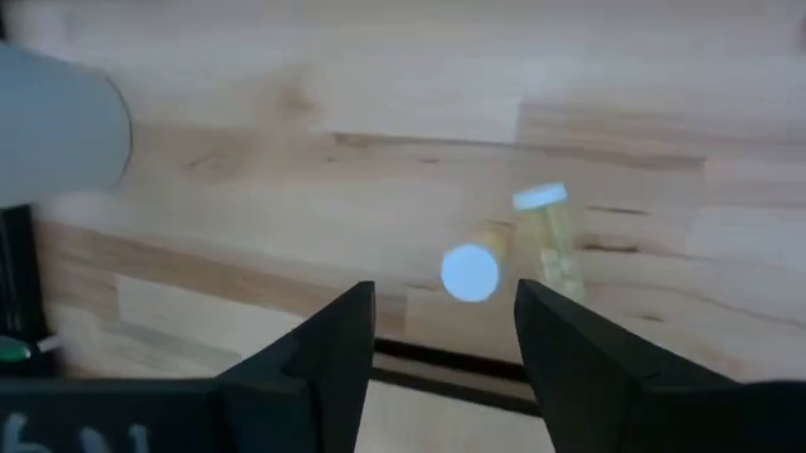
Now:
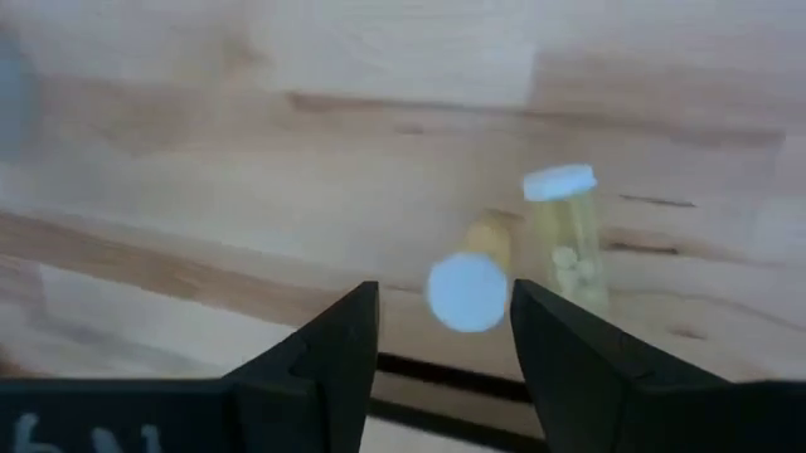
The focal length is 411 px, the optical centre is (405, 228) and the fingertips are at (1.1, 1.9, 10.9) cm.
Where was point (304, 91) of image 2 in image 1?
[346, 131]
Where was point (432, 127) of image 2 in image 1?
[444, 158]
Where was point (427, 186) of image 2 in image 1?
[439, 203]
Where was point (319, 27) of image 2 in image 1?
[358, 82]
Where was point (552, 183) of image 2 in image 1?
[535, 195]
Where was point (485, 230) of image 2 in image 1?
[488, 235]
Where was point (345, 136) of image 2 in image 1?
[377, 165]
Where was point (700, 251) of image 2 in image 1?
[655, 249]
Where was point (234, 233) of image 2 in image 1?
[289, 246]
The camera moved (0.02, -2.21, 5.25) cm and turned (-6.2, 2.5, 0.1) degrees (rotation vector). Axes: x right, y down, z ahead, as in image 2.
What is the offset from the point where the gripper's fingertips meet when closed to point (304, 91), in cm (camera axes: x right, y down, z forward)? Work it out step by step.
Match in image 1: (346, 131)
Lens distortion: small
With the camera's turn undone = (346, 131) rotated by (6.2, -2.5, -0.1) degrees = (325, 82)
Parallax in x = 325 - 304 = 21 px
Pixels from centre = 325 - 405 = -80 px
Depth = (focal length * move right - pixels from centre * move ahead) / parallax = (411 * 0.02 - (-80) * 5.25) / 21 = (8.22 - (-420)) / 21 = 428.22 / 21 = 20.4 cm
Right of the camera = (x - centre x) * depth / focal length = (304 - 405) * 20.4 / 411 = -5.0 cm
Down from the camera = (y - centre y) * depth / focal length = (91 - 228) * 20.4 / 411 = -6.8 cm
From the fingertips = (right, down, depth) - fingertips = (-5.0, -6.8, 20.4) - (1.1, 1.9, 10.9) = (-6.1, -8.7, 9.5) cm
Would closing now pinch that exact spot? no
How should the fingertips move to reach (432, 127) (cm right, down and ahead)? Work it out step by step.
Match in image 1: (444, 158)
Lens distortion: small
With the camera's turn undone = (444, 158) rotated by (6.2, -2.5, -0.1) degrees = (427, 111)
Parallax in y = 111 - 127 = -16 px
Pixels from centre = 111 - 228 = -117 px
Depth = (focal length * move down - pixels from centre * move ahead) / parallax = (411 * (-2.21) - (-117) * 5.25) / (-16) = (-908.31 - (-614.25)) / (-16) = -294.06 / (-16) = 18.4 cm
Right of the camera = (x - centre x) * depth / focal length = (432 - 405) * 18.4 / 411 = 1.2 cm
Down from the camera = (y - centre y) * depth / focal length = (127 - 228) * 18.4 / 411 = -4.5 cm
From the fingertips = (right, down, depth) - fingertips = (1.2, -4.5, 18.4) - (1.1, 1.9, 10.9) = (0.1, -6.4, 7.5) cm
Would closing now pinch that exact spot? no
